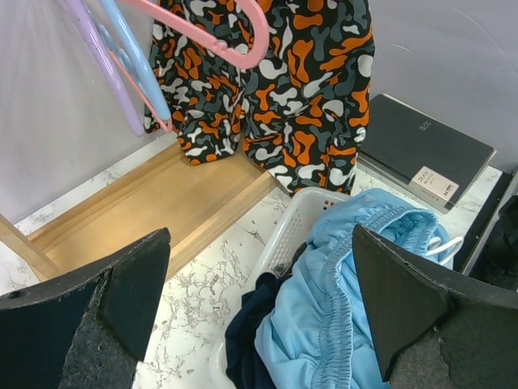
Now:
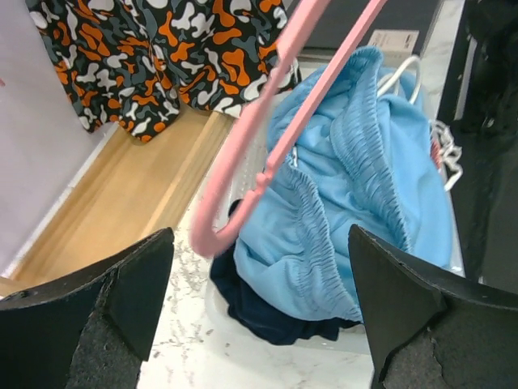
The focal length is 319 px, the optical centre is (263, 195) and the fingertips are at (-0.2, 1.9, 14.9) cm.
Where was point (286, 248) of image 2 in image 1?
[307, 347]
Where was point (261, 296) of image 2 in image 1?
[275, 384]
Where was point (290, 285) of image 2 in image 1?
[302, 385]
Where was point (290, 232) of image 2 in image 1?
[313, 335]
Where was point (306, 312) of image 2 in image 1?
out of view
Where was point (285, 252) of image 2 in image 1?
[304, 350]
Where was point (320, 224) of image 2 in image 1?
[346, 345]
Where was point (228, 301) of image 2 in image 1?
[228, 362]
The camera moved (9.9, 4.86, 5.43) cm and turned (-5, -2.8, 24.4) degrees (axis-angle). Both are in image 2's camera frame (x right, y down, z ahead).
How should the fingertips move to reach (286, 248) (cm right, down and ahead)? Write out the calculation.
In image 1: (307, 347)
Lens distortion: small
Corrected for the turn = (307, 347) rotated by (5, 2.8, -24.4) degrees = (373, 283)
Parallax in x = 373 - 286 = 87 px
Pixels from centre = 373 - 263 = 110 px
Depth = (focal length · move right - pixels from centre · move ahead) / parallax = (319 · 9.9 - 110 · 5.43) / 87 = (3158.1 - 597.3) / 87 = 2560.8 / 87 = 29.4 cm
Right of the camera = (x - centre x) · depth / focal length = (286 - 263) · 29.4 / 319 = 2.1 cm
Down from the camera = (y - centre y) · depth / focal length = (248 - 195) · 29.4 / 319 = 4.9 cm
Offset = (right, down, depth) - fingertips = (2.1, 4.9, 29.4) - (-0.2, 1.9, 14.9) = (2.3, 3.0, 14.5) cm
Between the fingers? no
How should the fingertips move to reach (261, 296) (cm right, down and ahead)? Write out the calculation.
In image 1: (275, 384)
Lens distortion: small
Corrected for the turn = (275, 384) rotated by (5, 2.8, -24.4) degrees = (358, 326)
Parallax in x = 358 - 261 = 97 px
Pixels from centre = 358 - 263 = 95 px
Depth = (focal length · move right - pixels from centre · move ahead) / parallax = (319 · 9.9 - 95 · 5.43) / 97 = (3158.1 - 515.85) / 97 = 2642.25 / 97 = 27.2 cm
Right of the camera = (x - centre x) · depth / focal length = (261 - 263) · 27.2 / 319 = -0.2 cm
Down from the camera = (y - centre y) · depth / focal length = (296 - 195) · 27.2 / 319 = 8.6 cm
Offset = (right, down, depth) - fingertips = (-0.2, 8.6, 27.2) - (-0.2, 1.9, 14.9) = (0.0, 6.7, 12.3) cm
Between the fingers? no
